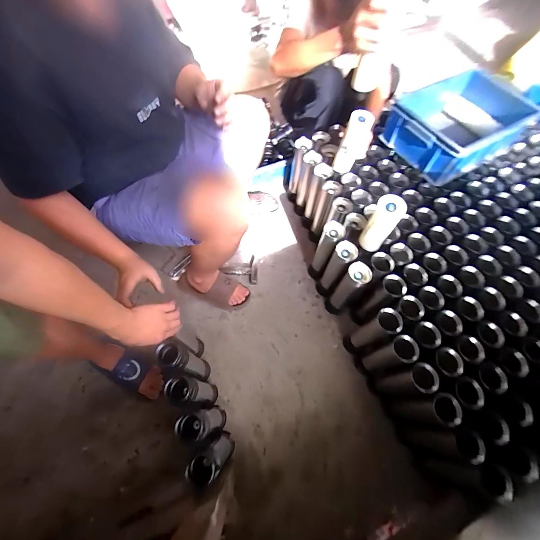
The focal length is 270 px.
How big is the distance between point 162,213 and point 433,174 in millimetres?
872

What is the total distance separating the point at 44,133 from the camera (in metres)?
0.47

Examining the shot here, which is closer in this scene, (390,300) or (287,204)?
(390,300)

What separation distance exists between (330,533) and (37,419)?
3.036ft

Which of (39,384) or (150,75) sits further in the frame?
(39,384)

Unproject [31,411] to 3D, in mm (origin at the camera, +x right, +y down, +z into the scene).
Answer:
(-761, 450, 860)

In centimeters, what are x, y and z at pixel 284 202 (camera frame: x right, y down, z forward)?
(6.8, -31.3, 126.2)

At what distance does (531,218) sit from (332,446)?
979mm

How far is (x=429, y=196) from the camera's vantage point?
3.039 ft

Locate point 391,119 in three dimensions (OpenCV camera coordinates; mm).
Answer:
(443, -551, 997)

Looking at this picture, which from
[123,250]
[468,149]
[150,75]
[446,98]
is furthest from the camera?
[446,98]

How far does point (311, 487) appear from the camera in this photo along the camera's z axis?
2.554 ft

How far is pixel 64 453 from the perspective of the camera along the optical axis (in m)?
0.80

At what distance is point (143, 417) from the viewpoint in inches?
33.67

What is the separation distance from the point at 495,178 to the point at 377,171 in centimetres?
42.4

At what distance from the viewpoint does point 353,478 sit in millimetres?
795

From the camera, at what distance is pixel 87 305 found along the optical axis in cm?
38.0

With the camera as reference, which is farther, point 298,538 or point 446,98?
point 446,98

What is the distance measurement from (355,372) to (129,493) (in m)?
0.77

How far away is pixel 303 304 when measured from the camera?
1.04 meters

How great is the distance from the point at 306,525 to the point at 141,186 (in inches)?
38.98

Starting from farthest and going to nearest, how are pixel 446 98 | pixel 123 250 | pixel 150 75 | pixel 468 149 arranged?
pixel 446 98 > pixel 468 149 > pixel 150 75 > pixel 123 250

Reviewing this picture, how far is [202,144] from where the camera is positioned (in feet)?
2.63
